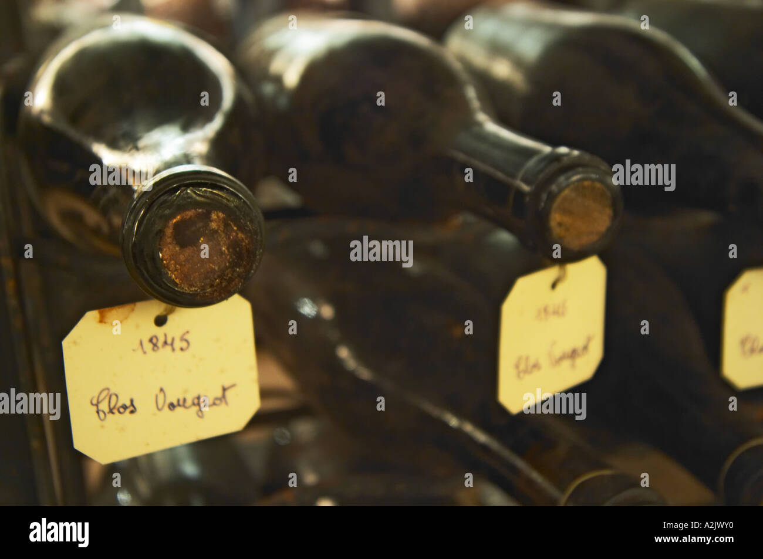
### Teleop here, how wide is the bottle neck at (536,190) so I can set the jaws?
24 millimeters

### Does the wine bottle at (414,365) fit in 100 millimeters of space side to side?
yes

### Looking at the yellow paper tag at (159,376), how wide is it?
44 millimeters

### The bottle mouth at (193,236): how wide?
29 millimeters

### how far is it the wine bottle at (414,365) to the bottle mouth at (193,236)
139 millimeters

